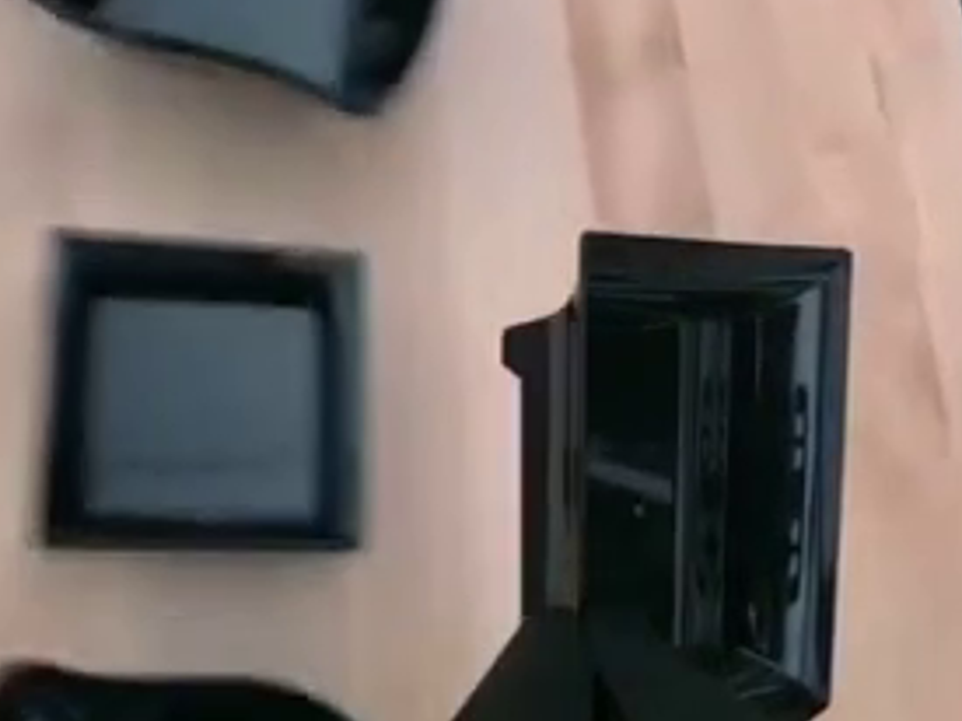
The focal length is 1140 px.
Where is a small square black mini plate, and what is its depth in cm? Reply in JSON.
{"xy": [208, 334], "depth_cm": 22.8}
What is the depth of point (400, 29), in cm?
23.5
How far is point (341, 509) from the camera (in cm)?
22.5
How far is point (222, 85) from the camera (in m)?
0.258
